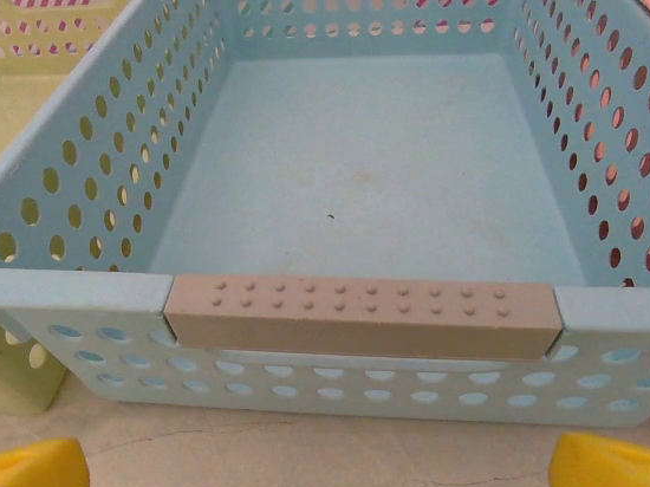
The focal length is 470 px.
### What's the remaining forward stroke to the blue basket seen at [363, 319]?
1 cm

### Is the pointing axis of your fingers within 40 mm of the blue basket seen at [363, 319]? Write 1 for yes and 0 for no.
1

